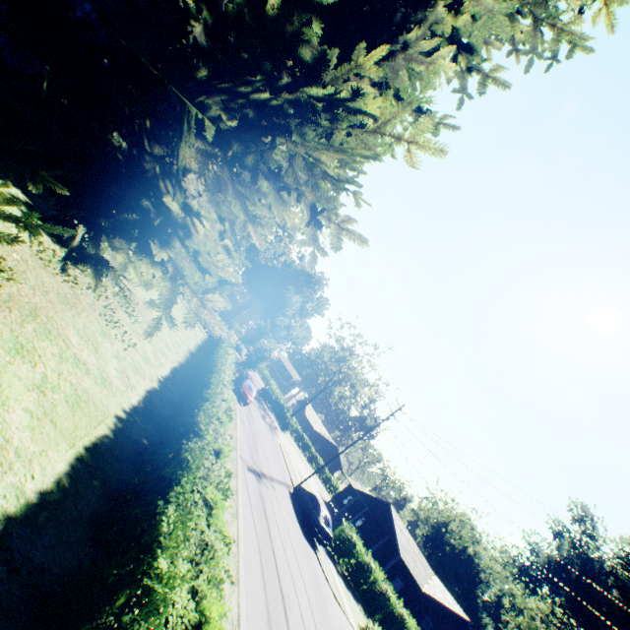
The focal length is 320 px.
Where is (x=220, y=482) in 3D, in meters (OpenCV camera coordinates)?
(-1.76, 3.11, 5.83)

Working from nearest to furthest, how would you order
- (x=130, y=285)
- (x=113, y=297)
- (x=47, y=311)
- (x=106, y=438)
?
(x=106, y=438), (x=47, y=311), (x=113, y=297), (x=130, y=285)

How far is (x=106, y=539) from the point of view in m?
4.79

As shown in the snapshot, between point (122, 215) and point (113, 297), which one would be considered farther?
point (113, 297)

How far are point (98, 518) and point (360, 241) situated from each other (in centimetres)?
669

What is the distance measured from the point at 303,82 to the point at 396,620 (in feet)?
115

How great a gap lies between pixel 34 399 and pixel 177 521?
3.72 meters

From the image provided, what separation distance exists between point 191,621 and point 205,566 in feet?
2.21

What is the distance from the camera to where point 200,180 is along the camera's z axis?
603 centimetres

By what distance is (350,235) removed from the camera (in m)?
6.58

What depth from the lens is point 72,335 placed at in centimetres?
802

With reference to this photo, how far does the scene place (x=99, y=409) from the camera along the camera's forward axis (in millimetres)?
7223

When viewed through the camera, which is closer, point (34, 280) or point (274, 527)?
point (34, 280)

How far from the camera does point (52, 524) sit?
14.7 ft

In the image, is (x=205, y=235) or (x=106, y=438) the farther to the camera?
(x=106, y=438)

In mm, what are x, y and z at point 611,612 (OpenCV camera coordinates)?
(32741, 32850, 34750)

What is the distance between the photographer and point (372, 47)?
6078mm

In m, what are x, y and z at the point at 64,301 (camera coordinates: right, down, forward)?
(-6.89, -0.37, 8.66)

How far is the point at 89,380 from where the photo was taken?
24.6 feet

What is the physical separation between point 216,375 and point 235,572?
6.97 metres

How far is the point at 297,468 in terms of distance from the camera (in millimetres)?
37781

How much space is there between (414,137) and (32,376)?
25.4 ft

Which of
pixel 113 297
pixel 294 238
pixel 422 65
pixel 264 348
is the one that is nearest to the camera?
pixel 422 65
